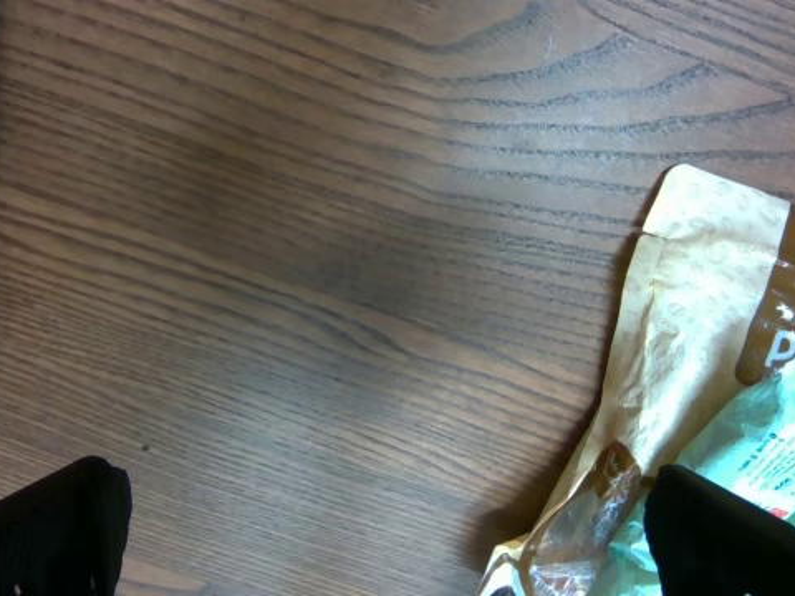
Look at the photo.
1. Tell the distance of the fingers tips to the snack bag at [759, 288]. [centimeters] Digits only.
17
